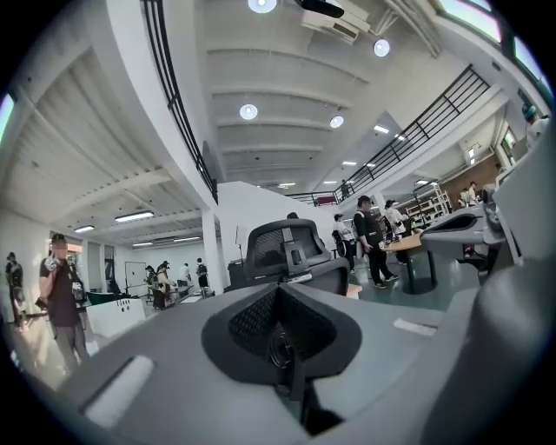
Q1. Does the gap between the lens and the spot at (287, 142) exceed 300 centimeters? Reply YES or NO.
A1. YES.

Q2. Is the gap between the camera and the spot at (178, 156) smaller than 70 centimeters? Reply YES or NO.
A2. NO.

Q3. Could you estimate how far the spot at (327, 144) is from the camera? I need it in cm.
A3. ~621.5 centimeters.

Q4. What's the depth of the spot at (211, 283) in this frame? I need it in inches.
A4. ~96.3 inches.

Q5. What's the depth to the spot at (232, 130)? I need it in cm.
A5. ~457.6 centimeters.

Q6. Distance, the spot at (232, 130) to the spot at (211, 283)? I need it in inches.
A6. ~213.9 inches.

